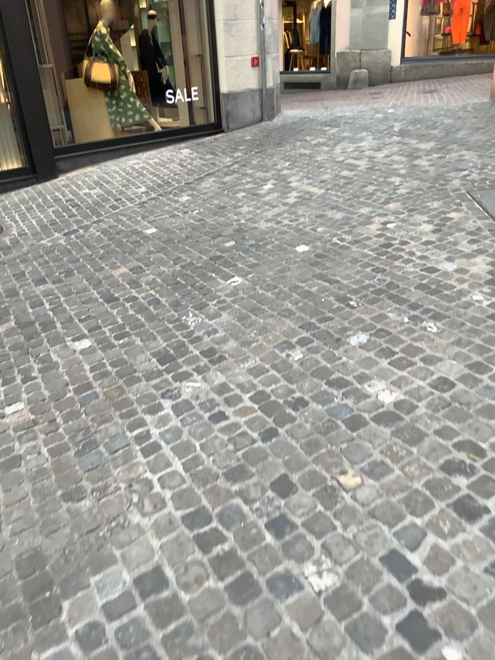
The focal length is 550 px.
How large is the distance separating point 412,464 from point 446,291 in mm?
1357

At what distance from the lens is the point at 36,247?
4551 mm

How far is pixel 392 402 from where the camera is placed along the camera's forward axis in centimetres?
220

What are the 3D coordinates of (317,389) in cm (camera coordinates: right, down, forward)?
(30, 28, 234)

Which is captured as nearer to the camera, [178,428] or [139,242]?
[178,428]

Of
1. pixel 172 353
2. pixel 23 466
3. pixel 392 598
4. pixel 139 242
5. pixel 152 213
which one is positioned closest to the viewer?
pixel 392 598

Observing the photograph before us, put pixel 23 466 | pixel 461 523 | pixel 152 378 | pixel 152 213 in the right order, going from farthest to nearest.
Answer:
pixel 152 213, pixel 152 378, pixel 23 466, pixel 461 523

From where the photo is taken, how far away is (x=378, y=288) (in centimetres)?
310

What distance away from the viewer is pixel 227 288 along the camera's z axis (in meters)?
3.38

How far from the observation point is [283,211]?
4547mm

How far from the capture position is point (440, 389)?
2.22 m

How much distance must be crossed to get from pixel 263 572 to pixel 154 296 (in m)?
2.14

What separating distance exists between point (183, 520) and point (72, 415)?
888 mm

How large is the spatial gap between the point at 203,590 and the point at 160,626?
151 millimetres

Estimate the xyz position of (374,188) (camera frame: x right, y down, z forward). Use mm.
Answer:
(1111, -1173, 4766)

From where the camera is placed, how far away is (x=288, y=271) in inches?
138

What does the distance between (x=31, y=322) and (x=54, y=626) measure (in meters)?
2.13

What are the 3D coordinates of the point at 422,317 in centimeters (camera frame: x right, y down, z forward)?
(89, -3, 275)

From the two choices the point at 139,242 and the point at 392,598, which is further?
the point at 139,242

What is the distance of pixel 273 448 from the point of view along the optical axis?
6.77 ft

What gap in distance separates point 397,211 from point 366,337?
6.15 feet

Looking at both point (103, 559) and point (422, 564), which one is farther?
point (103, 559)

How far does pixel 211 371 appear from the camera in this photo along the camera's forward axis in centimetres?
259
